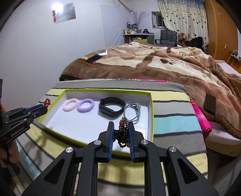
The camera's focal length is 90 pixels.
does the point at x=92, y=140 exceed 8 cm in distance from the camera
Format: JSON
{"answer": true}
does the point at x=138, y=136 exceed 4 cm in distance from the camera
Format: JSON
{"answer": true}
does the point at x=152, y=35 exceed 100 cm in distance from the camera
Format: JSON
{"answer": true}
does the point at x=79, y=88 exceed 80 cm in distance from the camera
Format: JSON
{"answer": false}
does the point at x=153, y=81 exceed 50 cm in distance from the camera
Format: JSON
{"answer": false}
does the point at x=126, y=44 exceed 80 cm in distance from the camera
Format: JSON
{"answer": true}
